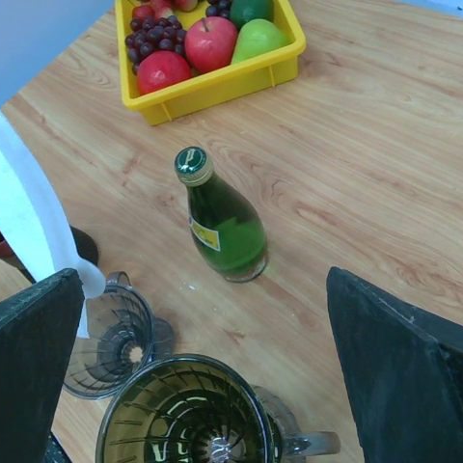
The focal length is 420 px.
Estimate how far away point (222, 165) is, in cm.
53.2
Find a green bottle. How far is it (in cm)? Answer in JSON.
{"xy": [224, 217], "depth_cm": 35.0}
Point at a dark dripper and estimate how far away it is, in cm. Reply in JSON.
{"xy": [186, 415], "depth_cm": 28.8}
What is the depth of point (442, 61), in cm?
51.2
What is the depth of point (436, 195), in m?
0.435
